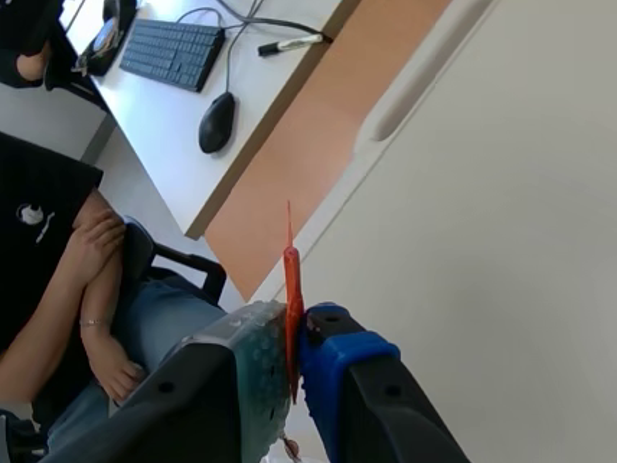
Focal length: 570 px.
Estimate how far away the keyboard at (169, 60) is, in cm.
108.4
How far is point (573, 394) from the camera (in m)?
0.216
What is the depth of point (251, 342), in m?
0.109
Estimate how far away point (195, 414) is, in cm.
8.8
